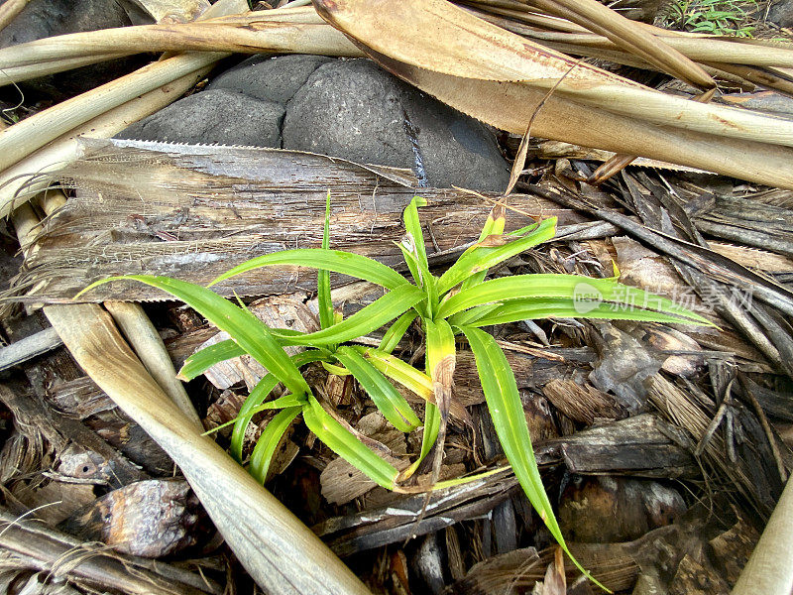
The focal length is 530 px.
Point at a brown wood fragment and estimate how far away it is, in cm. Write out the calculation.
Location: (232, 220)
Edges: (38, 240), (577, 216)
Apparent span = √((577 − 38)² + (240 − 216)²) = 540 px
Actual span ≈ 47.8 cm
Depth = focal length × actual span / apparent span = 530 × 47.8 / 540 = 46.9 cm
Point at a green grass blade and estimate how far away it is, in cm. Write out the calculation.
Location: (563, 290)
Edges: (444, 301), (710, 323)
Apparent span = √((710 − 444)² + (323 − 301)²) = 267 px
Actual span ≈ 16.7 cm
Depth = focal length × actual span / apparent span = 530 × 16.7 / 267 = 33.1 cm
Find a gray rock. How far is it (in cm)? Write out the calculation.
Location: (336, 118)
Edges: (122, 133), (497, 148)
Apparent span = √((497 − 122)² + (148 − 133)²) = 375 px
Actual span ≈ 36.7 cm
Depth = focal length × actual span / apparent span = 530 × 36.7 / 375 = 51.9 cm
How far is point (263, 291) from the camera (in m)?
0.457
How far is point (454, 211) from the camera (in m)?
0.499
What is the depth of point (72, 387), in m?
0.433
